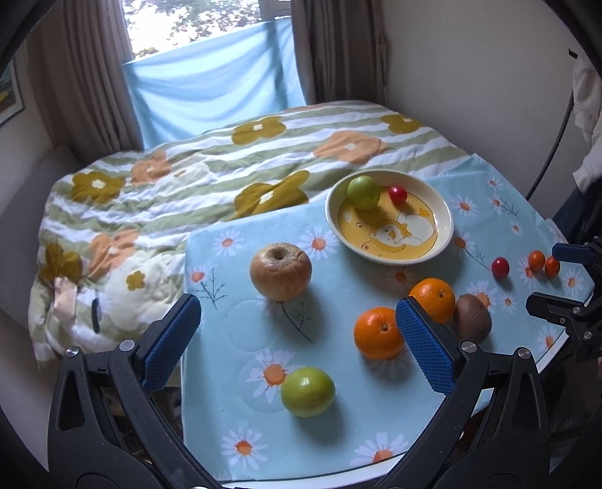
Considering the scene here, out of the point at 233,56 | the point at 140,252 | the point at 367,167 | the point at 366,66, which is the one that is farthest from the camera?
the point at 366,66

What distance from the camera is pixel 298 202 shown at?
66.2 centimetres

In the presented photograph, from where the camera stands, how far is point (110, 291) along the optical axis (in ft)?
1.624

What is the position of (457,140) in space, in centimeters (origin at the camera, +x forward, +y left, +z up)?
(90.6, -79.1, 44.9)

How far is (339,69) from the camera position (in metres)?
1.213

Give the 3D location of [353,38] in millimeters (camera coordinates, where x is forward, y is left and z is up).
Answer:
(1055, -333, 1192)

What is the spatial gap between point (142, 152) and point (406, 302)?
1.474 meters

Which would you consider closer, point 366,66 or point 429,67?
point 429,67

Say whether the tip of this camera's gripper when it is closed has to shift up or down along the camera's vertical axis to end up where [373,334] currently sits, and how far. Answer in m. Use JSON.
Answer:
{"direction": "down", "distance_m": 0.068}

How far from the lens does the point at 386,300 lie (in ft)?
0.875

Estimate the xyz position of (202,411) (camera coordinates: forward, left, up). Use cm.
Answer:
(18.7, 11.2, -20.9)

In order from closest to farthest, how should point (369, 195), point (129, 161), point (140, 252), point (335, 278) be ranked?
point (335, 278)
point (369, 195)
point (140, 252)
point (129, 161)

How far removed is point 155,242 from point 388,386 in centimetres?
74.5

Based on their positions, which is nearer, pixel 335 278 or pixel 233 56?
pixel 335 278

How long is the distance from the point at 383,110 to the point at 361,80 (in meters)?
0.349

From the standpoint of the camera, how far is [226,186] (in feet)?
2.579

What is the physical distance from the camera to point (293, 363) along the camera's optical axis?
0.750 feet

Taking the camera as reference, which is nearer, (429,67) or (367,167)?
(367,167)

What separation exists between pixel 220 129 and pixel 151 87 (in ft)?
2.051

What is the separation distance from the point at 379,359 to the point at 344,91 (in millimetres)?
1554

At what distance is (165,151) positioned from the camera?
0.994m

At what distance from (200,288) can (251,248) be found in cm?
9.9

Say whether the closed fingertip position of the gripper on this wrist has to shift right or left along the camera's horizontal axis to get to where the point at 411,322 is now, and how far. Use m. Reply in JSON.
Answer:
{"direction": "right", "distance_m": 0.053}

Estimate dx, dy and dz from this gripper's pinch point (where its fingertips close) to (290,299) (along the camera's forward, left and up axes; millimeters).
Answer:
(154, 11, -54)

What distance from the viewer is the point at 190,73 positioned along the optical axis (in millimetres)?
1076

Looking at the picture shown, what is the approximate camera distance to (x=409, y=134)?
0.877 metres

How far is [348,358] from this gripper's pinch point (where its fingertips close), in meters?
0.154
